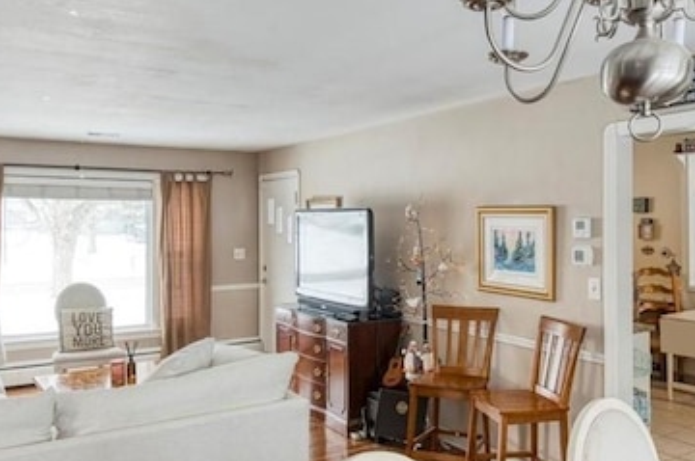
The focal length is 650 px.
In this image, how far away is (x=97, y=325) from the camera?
552 cm

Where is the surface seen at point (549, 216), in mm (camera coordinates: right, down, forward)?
(1153, -69, 3764)

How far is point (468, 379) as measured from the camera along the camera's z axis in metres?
4.00

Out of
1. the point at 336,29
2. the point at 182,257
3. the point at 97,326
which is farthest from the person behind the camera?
the point at 182,257

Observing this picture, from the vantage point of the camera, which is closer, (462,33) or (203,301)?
(462,33)

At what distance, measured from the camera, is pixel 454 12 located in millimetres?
2581

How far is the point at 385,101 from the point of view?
431 centimetres

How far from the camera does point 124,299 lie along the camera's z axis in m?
6.52

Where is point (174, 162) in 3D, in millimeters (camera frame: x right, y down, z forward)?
(-1783, -684, 6692)

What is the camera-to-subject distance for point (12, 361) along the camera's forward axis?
19.2ft

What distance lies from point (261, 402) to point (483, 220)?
78.8 inches

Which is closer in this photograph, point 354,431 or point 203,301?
point 354,431

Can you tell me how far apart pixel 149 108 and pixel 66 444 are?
8.63ft

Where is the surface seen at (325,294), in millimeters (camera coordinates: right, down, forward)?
(-184, 528, 5268)

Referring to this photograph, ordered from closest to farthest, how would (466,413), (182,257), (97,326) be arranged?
(466,413)
(97,326)
(182,257)

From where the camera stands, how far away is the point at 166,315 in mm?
6514

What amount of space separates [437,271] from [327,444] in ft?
4.71

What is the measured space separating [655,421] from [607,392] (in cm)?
189

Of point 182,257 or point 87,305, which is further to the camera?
point 182,257

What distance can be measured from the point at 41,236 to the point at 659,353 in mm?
5924

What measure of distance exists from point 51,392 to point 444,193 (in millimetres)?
2910

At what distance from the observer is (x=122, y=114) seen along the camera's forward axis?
467cm

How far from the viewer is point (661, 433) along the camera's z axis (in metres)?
4.62
